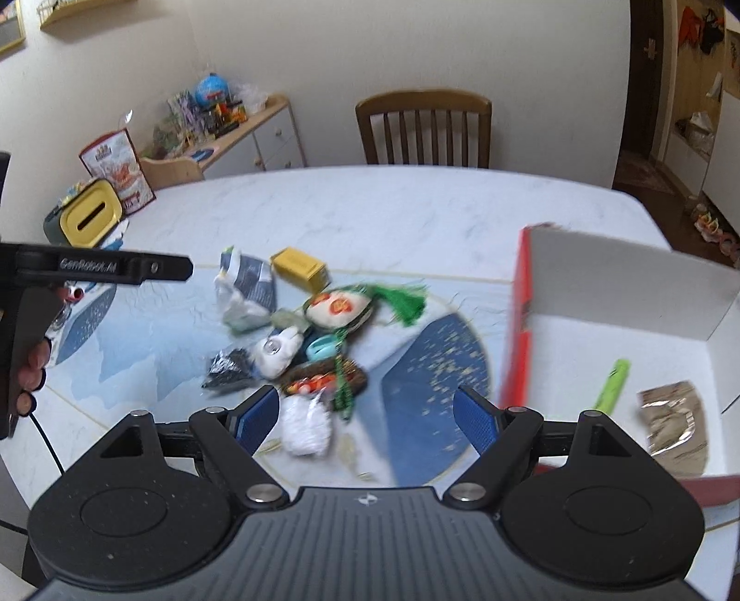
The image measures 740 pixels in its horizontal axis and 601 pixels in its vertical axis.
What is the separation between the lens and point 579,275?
0.287 m

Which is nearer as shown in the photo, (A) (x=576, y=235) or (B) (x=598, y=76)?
(A) (x=576, y=235)

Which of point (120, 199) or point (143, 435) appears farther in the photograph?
point (120, 199)

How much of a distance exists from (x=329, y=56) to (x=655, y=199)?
2.220m

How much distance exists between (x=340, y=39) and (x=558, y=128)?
835mm

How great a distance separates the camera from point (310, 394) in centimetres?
29.3

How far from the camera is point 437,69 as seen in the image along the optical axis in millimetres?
952

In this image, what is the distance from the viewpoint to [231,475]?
0.198 ft

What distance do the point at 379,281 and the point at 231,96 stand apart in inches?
44.60

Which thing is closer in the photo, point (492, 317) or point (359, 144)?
point (492, 317)

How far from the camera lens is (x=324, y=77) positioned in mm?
1050

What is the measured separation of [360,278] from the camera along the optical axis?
422 mm

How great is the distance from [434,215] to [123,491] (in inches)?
19.60

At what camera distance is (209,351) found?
0.379m

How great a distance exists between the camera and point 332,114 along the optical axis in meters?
1.164

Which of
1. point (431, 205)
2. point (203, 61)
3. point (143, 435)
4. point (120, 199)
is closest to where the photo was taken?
point (143, 435)

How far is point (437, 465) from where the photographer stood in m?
0.258

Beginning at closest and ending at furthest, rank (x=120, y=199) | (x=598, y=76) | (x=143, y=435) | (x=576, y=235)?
(x=143, y=435), (x=576, y=235), (x=120, y=199), (x=598, y=76)

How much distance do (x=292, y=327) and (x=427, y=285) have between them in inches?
6.34

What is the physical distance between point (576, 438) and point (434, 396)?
0.776 ft

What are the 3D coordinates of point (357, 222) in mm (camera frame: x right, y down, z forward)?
(-14, -128, 507)

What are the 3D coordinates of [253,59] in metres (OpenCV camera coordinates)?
(-0.435, -0.954, 1.019)

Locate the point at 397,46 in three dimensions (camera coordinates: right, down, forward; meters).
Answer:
(0.104, -0.884, 0.919)
